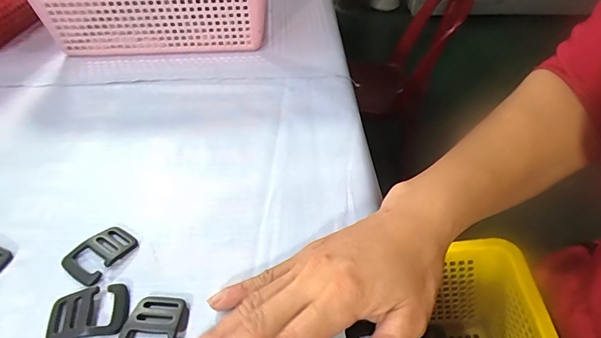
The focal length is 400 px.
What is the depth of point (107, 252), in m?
0.27
